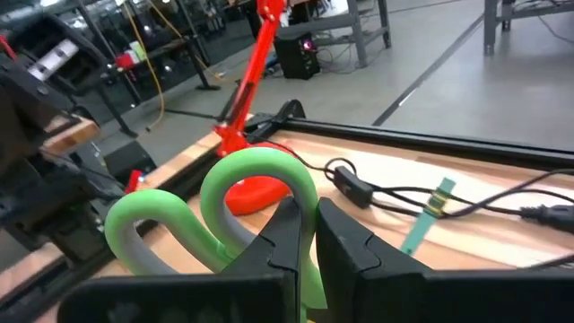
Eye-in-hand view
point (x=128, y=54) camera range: 338.5 cm
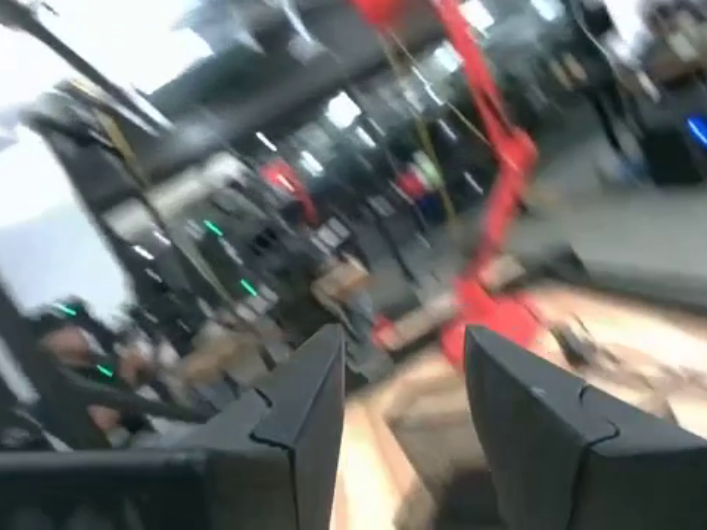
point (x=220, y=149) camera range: 426.1 cm
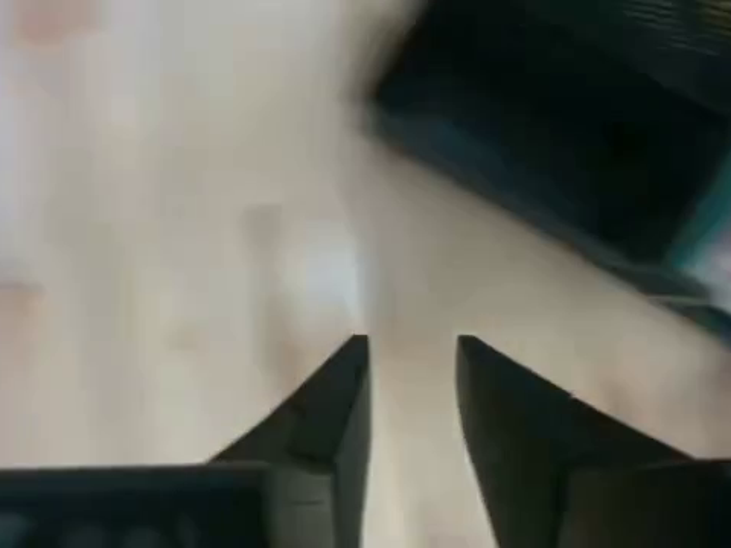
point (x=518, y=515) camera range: 7.4 cm
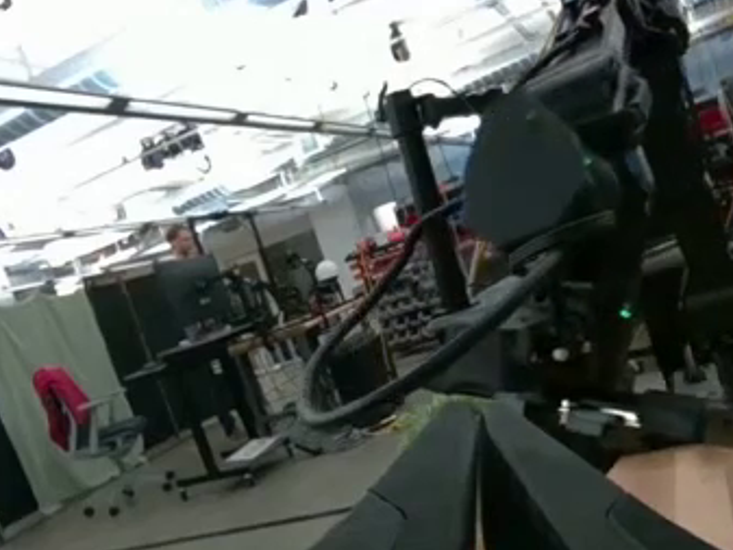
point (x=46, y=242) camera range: 486.0 cm
